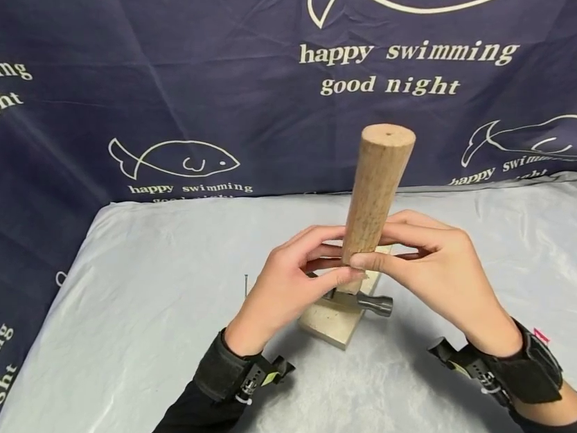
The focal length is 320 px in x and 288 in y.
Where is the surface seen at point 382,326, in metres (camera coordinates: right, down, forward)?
(0.147, 0.188, 0.498)

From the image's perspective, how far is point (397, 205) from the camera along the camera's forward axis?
2.095 ft

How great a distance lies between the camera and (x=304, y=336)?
49.9cm

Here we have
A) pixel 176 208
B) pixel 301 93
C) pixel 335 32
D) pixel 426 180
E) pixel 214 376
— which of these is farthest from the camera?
pixel 176 208

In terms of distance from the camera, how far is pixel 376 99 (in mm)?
455

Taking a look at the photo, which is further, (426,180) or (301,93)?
(426,180)

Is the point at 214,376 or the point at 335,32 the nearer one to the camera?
the point at 214,376

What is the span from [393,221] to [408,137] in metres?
0.141

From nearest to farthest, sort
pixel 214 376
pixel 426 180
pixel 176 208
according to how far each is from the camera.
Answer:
pixel 214 376, pixel 426 180, pixel 176 208

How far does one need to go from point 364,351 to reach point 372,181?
0.354 metres

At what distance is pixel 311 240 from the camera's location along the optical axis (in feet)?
1.083

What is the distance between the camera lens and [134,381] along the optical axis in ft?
1.578

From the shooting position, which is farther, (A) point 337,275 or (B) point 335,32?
(B) point 335,32

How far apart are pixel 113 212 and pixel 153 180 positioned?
0.136 metres

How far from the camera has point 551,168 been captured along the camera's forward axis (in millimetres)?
619

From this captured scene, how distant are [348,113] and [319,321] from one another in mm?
344

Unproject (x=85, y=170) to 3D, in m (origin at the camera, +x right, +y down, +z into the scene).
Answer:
(-0.387, -0.097, 0.630)

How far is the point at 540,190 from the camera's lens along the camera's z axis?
62.6 cm

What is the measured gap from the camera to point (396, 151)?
0.661ft

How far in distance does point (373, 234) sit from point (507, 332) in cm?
14.8

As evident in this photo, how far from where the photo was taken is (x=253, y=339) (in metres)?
0.323

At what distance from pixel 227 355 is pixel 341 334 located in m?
0.200

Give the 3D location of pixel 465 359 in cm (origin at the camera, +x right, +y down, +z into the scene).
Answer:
(17.3, 15.5, 31.1)
